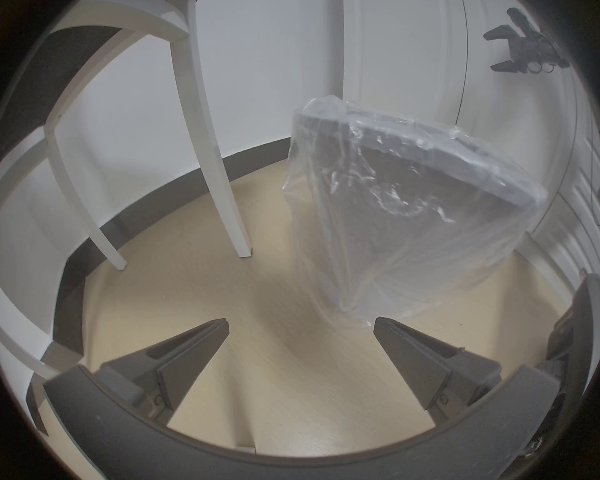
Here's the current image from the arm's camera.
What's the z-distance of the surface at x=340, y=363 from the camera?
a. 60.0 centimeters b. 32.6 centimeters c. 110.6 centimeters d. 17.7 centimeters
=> d
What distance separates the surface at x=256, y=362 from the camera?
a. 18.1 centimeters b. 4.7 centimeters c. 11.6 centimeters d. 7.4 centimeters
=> a
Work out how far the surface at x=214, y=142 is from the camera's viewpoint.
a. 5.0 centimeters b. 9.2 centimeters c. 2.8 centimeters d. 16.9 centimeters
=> d
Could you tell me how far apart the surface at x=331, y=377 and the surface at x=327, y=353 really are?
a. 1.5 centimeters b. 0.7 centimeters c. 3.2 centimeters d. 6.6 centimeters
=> c
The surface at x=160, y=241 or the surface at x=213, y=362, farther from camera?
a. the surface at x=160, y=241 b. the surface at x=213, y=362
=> a
